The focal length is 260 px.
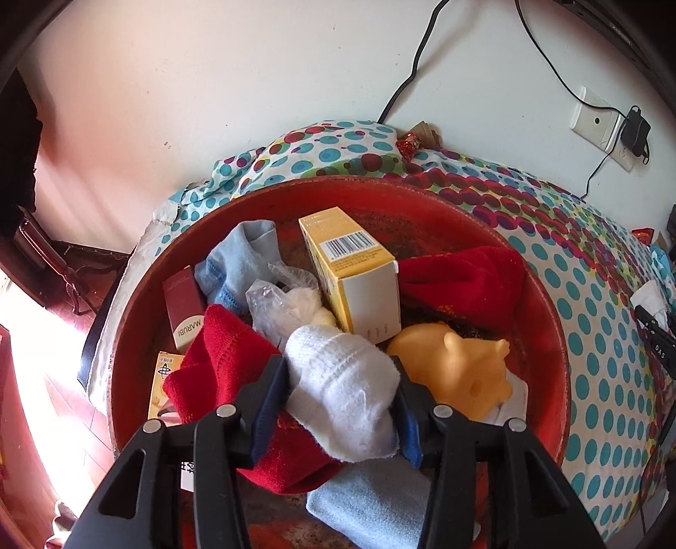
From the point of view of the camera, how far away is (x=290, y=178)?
0.252 m

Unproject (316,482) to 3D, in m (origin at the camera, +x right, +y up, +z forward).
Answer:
(-0.008, -0.084, 0.092)

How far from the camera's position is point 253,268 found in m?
0.160

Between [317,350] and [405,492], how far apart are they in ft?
0.282

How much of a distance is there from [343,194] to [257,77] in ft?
0.902

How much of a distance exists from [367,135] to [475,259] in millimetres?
234

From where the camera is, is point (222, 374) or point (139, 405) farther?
point (139, 405)

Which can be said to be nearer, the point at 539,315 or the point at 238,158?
the point at 539,315

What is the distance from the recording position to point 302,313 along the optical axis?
0.147 meters

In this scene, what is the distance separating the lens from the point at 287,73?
272mm

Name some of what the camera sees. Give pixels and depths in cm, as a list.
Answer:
- white sock (344,392): 8.4 cm
- yellow rubber pig toy (460,367): 9.3 cm
- dark red box (183,304): 15.9 cm
- yellow carton (350,270): 11.1 cm
- round red basin (545,320): 14.3 cm
- crumpled plastic bag (278,304): 14.8 cm

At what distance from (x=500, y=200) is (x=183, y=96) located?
0.536m

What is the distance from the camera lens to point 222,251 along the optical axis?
0.562 ft

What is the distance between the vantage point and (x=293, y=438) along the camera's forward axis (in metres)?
0.092

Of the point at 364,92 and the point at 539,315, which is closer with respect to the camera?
the point at 539,315

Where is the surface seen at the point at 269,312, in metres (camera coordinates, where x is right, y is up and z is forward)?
(-0.037, -0.012, 0.148)

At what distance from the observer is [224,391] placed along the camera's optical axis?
0.104 meters

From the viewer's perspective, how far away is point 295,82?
286mm
